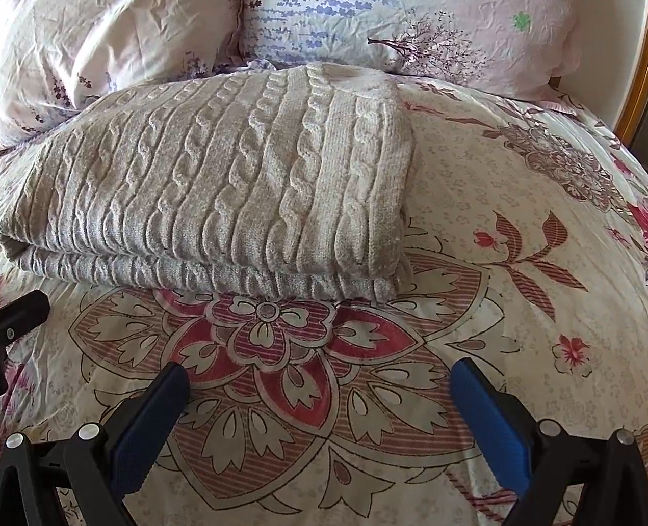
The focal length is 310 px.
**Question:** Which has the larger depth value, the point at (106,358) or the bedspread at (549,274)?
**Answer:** the bedspread at (549,274)

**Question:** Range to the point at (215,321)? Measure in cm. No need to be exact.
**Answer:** 13 cm

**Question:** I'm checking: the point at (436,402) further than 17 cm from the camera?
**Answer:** no

